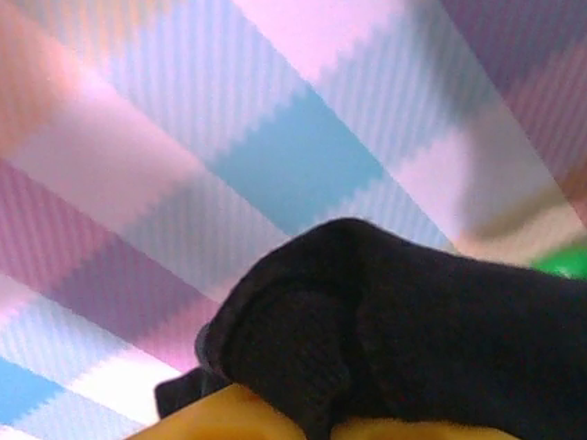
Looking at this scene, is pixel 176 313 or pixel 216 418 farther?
pixel 176 313

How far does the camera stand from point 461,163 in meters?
0.375

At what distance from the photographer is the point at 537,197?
0.399 m

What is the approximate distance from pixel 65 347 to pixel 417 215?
1.013 ft

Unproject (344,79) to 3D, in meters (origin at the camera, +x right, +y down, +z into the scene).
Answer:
(0.031, -0.086, 0.327)

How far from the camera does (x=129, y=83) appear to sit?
1.043 ft

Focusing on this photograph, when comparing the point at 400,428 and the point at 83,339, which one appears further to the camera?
the point at 83,339

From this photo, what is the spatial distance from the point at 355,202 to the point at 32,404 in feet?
1.175

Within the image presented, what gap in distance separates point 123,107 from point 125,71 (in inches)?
0.93

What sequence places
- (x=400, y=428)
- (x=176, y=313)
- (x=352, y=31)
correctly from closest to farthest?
(x=400, y=428), (x=352, y=31), (x=176, y=313)

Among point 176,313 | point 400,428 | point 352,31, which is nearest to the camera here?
point 400,428

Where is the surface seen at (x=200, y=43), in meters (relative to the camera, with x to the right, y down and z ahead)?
(-0.053, -0.100, 0.306)

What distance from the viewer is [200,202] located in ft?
1.238

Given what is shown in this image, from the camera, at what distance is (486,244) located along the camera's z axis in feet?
1.395

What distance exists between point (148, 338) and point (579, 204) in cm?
36.1

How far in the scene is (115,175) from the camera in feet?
1.172

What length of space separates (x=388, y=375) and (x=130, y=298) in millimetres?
387

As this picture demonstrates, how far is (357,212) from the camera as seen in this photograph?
1.297 ft

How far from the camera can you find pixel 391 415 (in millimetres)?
73

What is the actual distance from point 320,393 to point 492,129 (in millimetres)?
325

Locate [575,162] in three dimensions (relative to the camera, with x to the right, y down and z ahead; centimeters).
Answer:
(20.3, -4.1, 38.3)

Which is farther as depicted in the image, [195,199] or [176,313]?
[176,313]

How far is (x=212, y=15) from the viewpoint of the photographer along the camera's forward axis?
0.972ft
